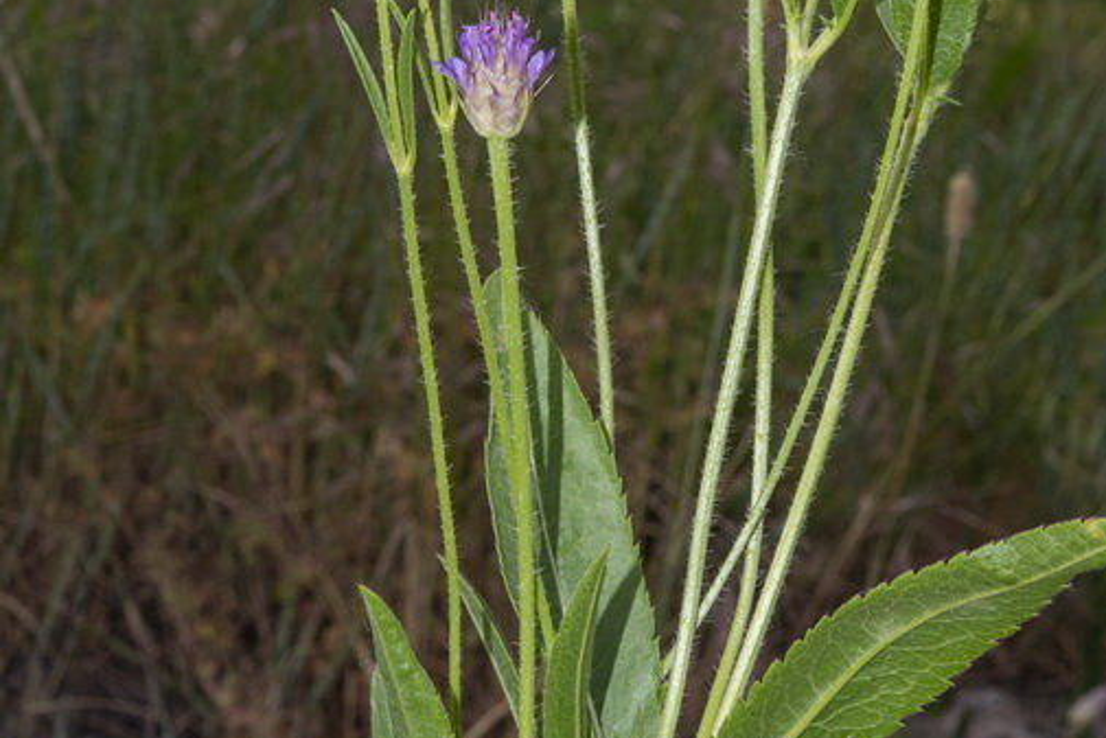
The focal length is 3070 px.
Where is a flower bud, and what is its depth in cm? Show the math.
Position in the image: (498, 73)
Endpoints: (496, 134), (500, 14)
Apparent span = sqrt((500 - 496)^2 + (134 - 14)^2) = 120 px
Real span ≈ 1.8 cm
Depth = focal length * real span / apparent span = 3070 * 1.8 / 120 = 46.0 cm
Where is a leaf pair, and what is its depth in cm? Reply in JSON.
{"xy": [581, 557], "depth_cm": 50.8}
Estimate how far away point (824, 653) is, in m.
0.476
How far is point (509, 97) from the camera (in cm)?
45.3
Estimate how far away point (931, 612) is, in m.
0.472
